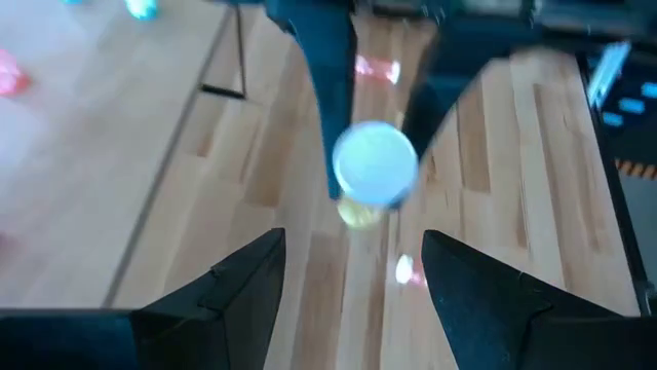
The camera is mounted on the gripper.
Move the end effector until it points at the white cap at pixel (375, 157) — how far in each direction, sideways and vertical (centimetres)? Use signs: + is right and up. (+0.4, +2.8)
Please estimate how far the white cap at pixel (375, 157) lies ahead of the gripper tips along its pointing axis. Use centimetres. 0.7
